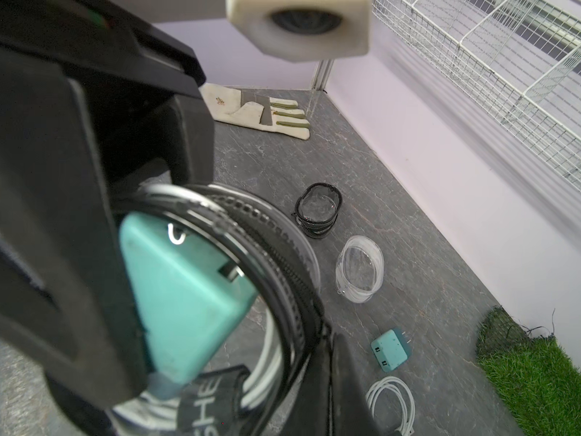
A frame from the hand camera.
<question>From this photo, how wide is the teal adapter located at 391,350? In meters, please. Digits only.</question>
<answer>0.052</answer>
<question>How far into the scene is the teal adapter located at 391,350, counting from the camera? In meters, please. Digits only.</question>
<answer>0.351</answer>
